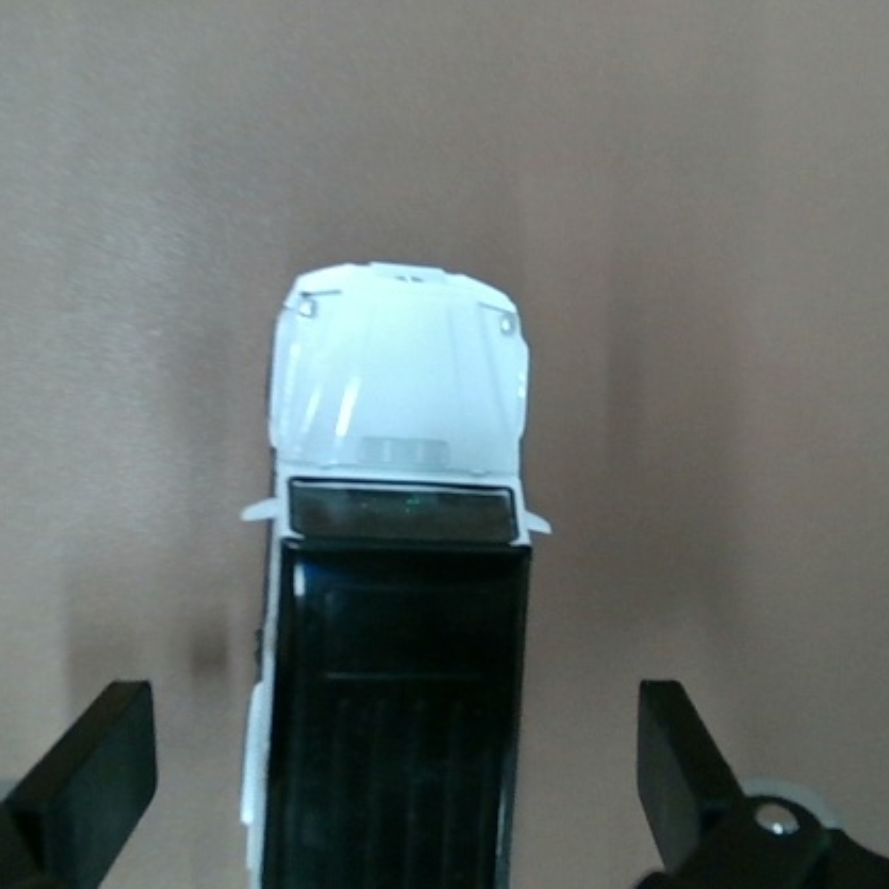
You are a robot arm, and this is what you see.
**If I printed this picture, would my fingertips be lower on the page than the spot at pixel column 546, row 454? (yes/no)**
Yes.

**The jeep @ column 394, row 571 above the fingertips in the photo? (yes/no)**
Yes.

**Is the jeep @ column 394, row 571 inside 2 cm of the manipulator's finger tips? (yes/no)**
No.

